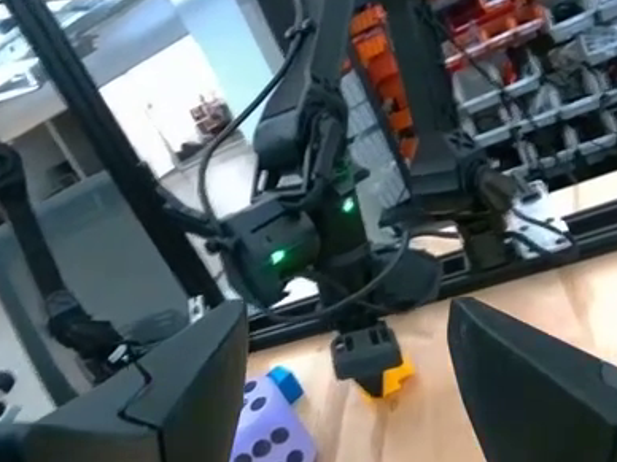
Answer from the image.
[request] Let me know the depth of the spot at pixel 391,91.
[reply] 2447 millimetres
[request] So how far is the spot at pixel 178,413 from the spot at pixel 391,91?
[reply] 2515 millimetres
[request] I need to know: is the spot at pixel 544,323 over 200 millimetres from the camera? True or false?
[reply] true
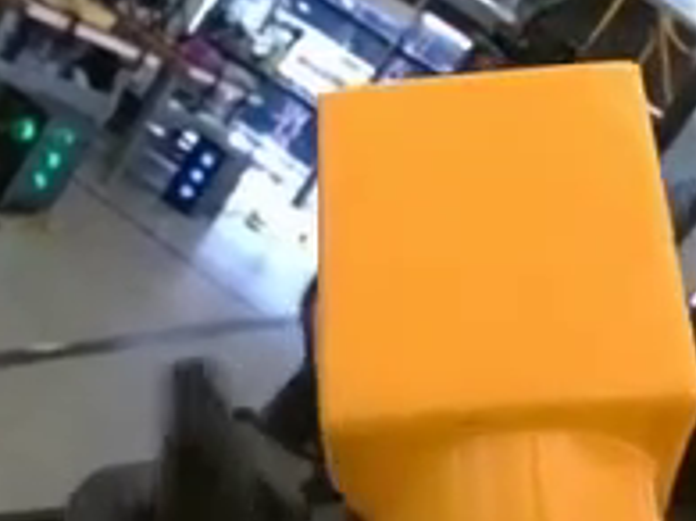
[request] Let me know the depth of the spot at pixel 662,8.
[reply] 5376 millimetres
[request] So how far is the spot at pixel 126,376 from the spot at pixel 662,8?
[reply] 3069 millimetres
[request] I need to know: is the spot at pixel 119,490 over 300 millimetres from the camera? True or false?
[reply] false
